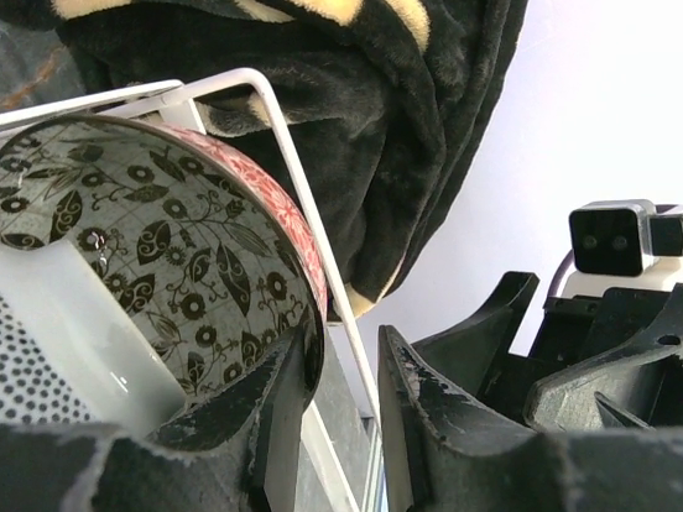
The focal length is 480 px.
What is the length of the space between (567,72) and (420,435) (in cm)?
49.5

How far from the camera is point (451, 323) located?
0.633m

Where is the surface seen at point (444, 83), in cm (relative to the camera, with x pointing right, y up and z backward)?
(6.1, 10.1, -28.4)

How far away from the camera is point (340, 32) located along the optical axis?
0.233 meters

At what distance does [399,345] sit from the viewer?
0.117 meters

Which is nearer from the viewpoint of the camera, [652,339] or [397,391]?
[397,391]

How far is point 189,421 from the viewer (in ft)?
0.250

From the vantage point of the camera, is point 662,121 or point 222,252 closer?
point 222,252

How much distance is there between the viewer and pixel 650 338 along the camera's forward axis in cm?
20.5

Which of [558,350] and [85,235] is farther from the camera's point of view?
[558,350]

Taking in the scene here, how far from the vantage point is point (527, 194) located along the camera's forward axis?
1.751 feet

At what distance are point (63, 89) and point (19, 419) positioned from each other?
0.253 meters

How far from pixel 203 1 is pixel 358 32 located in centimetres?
7.3

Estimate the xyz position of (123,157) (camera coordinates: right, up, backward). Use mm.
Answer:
(-72, 33, -161)

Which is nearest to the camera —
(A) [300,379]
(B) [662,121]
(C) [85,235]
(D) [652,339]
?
(A) [300,379]

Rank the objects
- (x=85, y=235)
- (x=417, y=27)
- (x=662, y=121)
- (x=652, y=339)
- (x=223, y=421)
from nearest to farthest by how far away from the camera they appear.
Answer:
1. (x=223, y=421)
2. (x=85, y=235)
3. (x=652, y=339)
4. (x=417, y=27)
5. (x=662, y=121)

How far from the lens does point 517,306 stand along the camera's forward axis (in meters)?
0.282

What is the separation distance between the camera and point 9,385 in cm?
7.0

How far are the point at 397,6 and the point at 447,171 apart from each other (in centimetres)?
10.9

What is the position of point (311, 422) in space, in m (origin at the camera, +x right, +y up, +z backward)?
(-0.015, -0.082, -0.237)

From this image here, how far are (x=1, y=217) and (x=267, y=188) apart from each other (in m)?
0.088

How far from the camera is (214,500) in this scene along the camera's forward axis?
51 millimetres
